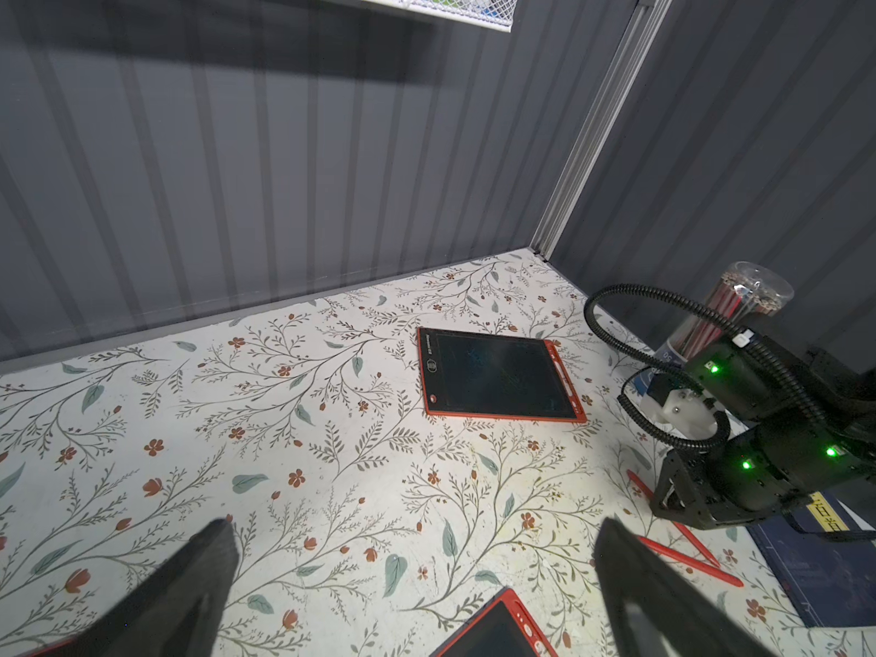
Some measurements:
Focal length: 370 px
[request] wrist cam: the red-framed tablet at 502,630 above or below the jaws' center line, how far
No need to be exact.
[reply] down by 27 centimeters
[request] How far do the fingertips need to slide left or right to match up with the red-framed tablet at 502,630? No need to be exact.
[reply] right by 8 centimeters
[request] Would the hand remain short of the red-framed tablet at 502,630 following a 7 centimeters forward move along its axis? (yes/no)
[reply] yes
